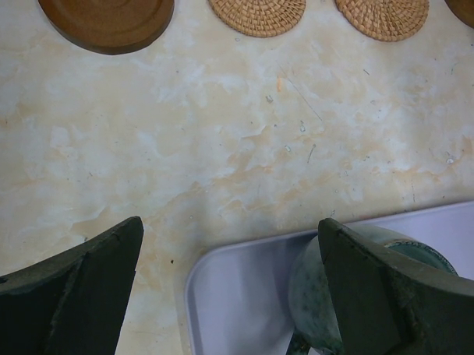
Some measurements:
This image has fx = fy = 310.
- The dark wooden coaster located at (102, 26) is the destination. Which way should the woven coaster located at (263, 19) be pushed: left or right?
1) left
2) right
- 1
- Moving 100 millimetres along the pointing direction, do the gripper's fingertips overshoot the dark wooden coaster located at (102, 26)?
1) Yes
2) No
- 2
